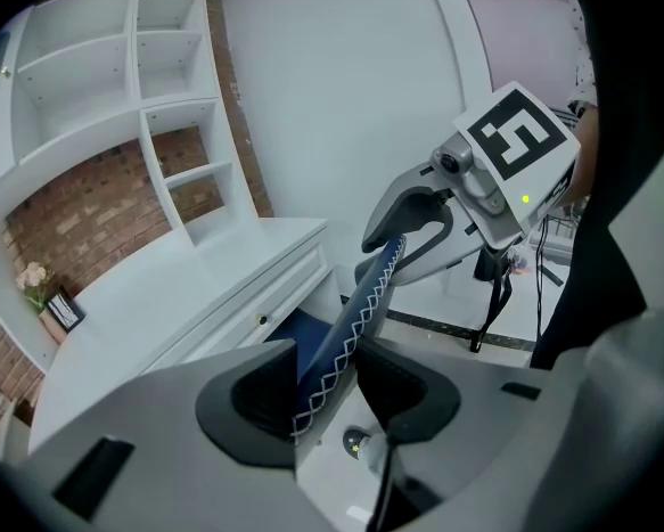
the white desk at [181, 311] range from camera: 24 cm
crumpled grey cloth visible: False
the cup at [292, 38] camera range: Not in this picture
estimated 3D distance, the spot at pixel [387, 161] to the spot at pixel [308, 384]: 72 cm
depth reading for the spot at pixel [432, 122]: 42 cm
